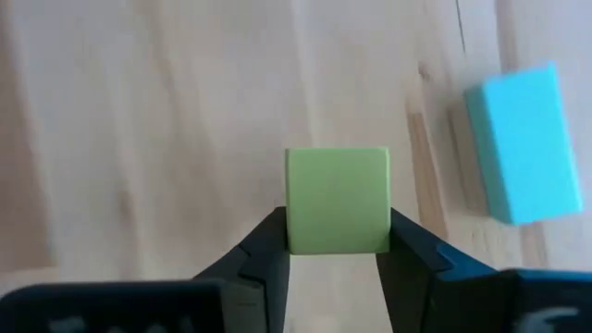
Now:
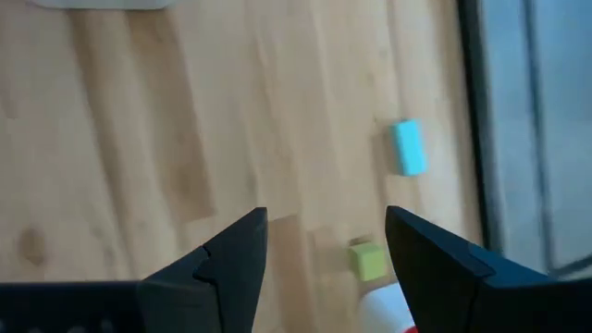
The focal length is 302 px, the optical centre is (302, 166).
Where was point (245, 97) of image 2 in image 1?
[120, 30]
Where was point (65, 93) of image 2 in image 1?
out of view
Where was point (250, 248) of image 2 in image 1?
on the gripper
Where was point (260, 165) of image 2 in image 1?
[149, 171]
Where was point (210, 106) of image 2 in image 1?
[53, 51]
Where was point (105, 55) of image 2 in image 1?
out of view
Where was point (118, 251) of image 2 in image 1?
out of view
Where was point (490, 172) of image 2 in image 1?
out of view
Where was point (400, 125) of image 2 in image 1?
[495, 84]
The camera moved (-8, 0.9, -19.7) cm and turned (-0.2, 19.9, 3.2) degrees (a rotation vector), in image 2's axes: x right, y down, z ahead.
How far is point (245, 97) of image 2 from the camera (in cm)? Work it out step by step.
Match in image 1: (120, 30)
Lens distortion: small
Without the rotation = (120, 30) rotated by (0.2, -19.9, -3.2) degrees = (-83, -4)
Disparity in x = -83 - 245 = -328 px
Pixels from centre = -83 - 302 = -385 px
Depth = (focal length * move right - pixels from centre * move ahead) / disparity = (302 * (-8) - (-385) * (-19.7)) / (-328) = (-2416 - 7584.5) / (-328) = -10000.5 / (-328) = 30.5 cm
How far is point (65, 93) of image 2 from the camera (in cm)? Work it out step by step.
Match in image 1: out of view, so can't triangulate
Estimated depth ~ 25.7 cm
